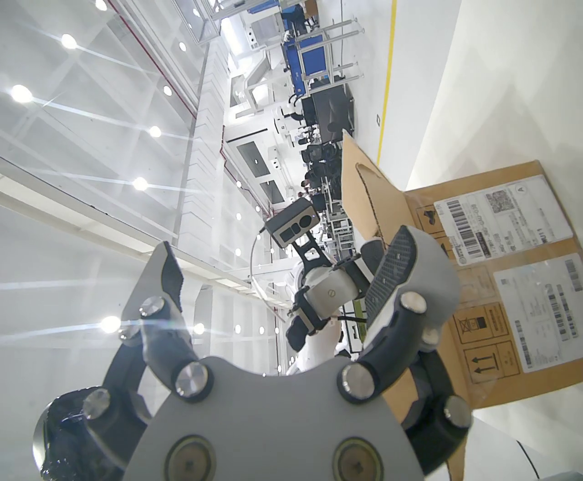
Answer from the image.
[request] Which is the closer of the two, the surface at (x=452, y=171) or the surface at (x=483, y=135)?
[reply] surface at (x=483, y=135)
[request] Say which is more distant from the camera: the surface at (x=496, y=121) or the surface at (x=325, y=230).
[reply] surface at (x=325, y=230)
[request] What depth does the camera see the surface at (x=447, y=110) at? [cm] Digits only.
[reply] 36.4
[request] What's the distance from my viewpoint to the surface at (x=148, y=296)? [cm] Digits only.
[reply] 8.7
